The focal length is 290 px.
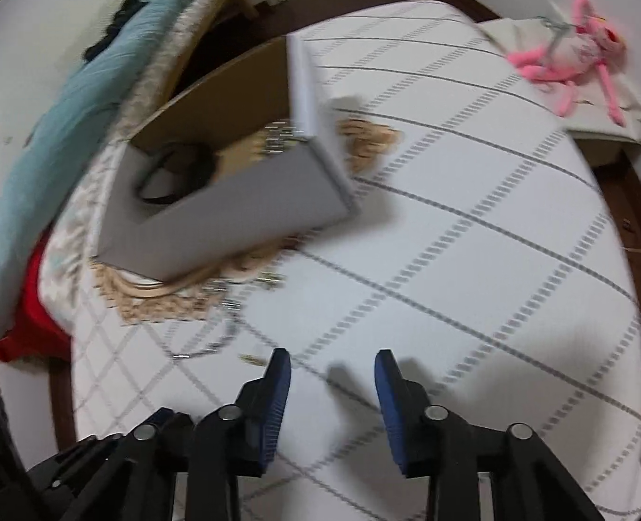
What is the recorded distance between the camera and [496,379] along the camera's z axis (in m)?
0.113

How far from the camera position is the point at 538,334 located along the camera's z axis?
0.110 metres

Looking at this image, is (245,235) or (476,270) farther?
(245,235)

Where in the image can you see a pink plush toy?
(574, 57)

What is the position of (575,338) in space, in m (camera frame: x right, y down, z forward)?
(0.128, 0.036, 0.100)

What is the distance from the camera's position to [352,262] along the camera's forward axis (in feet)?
0.530

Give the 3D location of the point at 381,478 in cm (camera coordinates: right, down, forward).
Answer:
(3.1, 11.2, 11.7)

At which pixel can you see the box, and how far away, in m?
[231,217], 0.152 m

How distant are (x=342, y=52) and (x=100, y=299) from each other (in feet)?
1.227

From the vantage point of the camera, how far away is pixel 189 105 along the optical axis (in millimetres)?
192

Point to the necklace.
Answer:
(212, 345)

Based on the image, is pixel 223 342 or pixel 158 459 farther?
pixel 223 342

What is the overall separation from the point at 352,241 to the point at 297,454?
0.417ft

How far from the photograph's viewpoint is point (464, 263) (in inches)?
5.39

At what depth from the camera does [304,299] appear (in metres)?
0.166

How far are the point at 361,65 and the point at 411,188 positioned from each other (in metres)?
0.144

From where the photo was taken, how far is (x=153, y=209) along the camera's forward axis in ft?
0.748

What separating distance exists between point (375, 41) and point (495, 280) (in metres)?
0.250

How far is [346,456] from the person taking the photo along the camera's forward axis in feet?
0.420

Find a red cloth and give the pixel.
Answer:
[33,321]

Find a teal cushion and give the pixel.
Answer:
(52, 151)

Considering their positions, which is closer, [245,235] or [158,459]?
[158,459]
